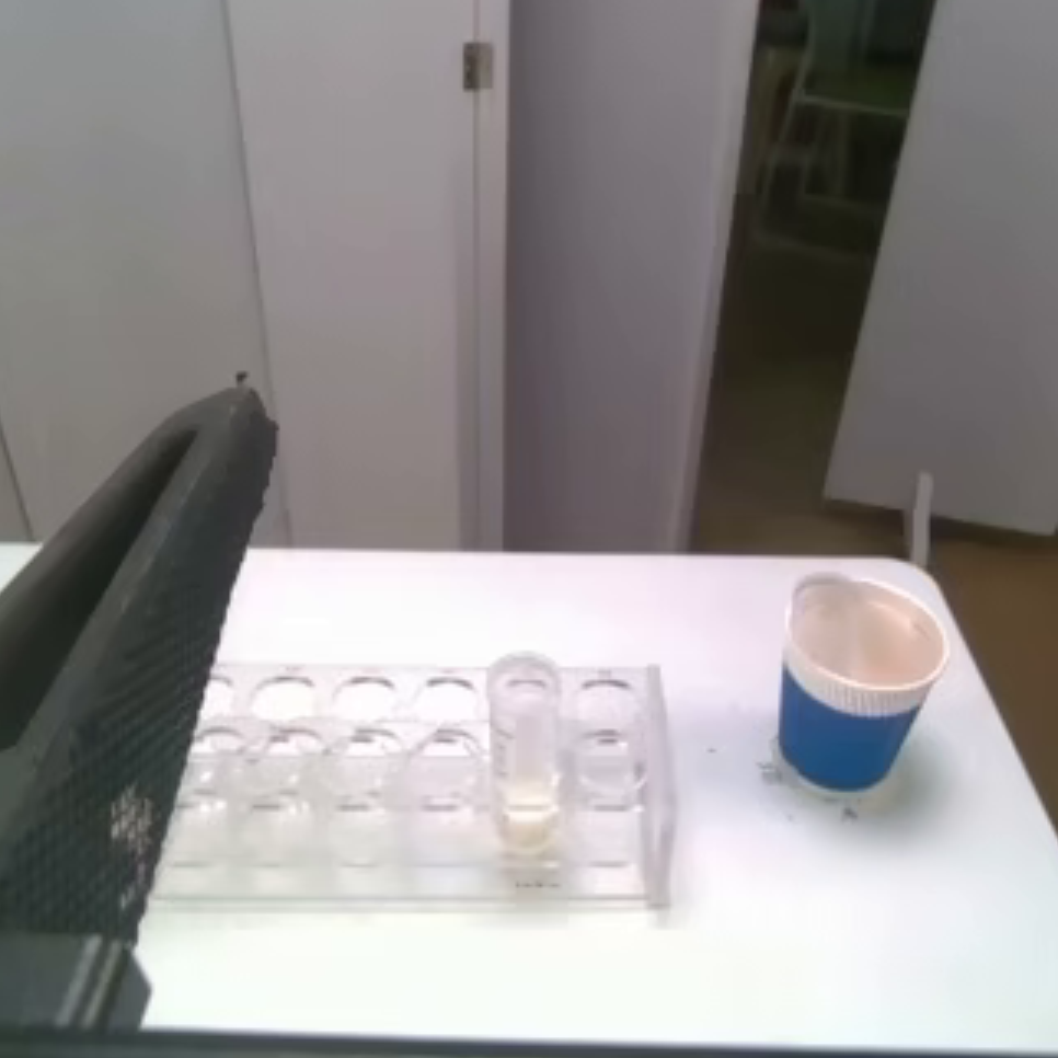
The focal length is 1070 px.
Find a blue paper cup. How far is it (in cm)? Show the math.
Pixel: (862, 629)
Edge pixels: (854, 789), (870, 582)
Span in pixels = sqrt((870 - 854)^2 + (789 - 582)^2) = 208 px
True span ≈ 10.1 cm
Distance = focal length * true span / span in pixels = 1070 * 10.1 / 208 = 52.0 cm
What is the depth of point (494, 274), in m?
1.138
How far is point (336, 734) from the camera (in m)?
0.471
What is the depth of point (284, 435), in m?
1.510
